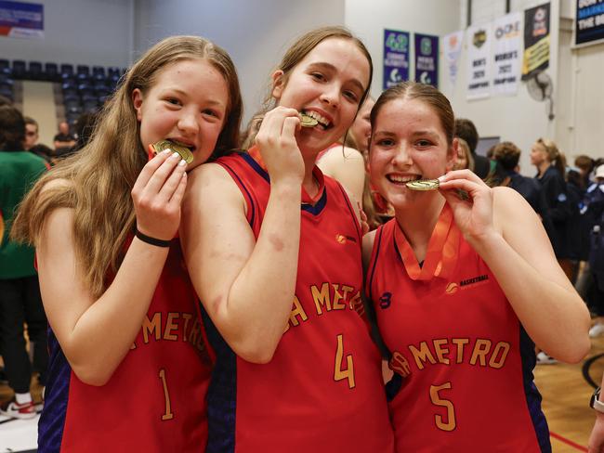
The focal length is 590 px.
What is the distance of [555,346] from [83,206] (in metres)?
1.13

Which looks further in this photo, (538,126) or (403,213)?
(538,126)

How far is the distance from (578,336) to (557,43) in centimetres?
950

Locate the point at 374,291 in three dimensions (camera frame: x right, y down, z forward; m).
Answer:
(0.20, 0.18, 1.60)

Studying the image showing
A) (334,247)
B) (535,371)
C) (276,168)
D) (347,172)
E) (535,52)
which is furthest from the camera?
(535,52)

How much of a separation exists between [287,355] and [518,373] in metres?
0.61

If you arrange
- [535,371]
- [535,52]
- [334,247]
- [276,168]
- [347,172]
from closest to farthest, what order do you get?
[276,168], [334,247], [347,172], [535,371], [535,52]

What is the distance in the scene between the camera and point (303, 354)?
1.32 m

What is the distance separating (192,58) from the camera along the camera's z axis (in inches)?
55.2

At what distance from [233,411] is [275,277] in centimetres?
37

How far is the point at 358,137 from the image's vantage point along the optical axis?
340 centimetres

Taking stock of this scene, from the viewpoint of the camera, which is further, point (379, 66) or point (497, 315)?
point (379, 66)

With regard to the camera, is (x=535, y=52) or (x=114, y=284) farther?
(x=535, y=52)

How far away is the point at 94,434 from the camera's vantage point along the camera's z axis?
1351 mm

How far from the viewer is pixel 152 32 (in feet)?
50.8

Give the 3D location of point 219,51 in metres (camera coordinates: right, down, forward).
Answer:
(-0.20, -0.44, 1.47)

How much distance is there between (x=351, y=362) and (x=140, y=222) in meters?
0.58

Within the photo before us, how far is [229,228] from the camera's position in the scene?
1243 mm

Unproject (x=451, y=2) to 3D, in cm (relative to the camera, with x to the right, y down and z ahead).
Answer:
(287, -432, 1134)

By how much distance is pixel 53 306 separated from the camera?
1297 mm

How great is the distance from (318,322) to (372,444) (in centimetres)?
32

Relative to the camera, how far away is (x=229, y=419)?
1.32 metres

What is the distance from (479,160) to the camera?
4.96 meters
